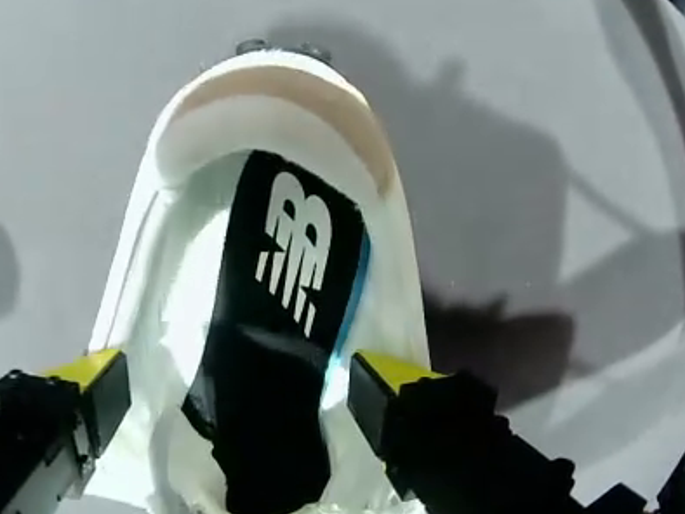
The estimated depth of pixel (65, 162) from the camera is 15.5 cm.
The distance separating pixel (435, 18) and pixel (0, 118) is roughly 27.1 cm.
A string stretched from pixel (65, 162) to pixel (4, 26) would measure 12.0 cm.
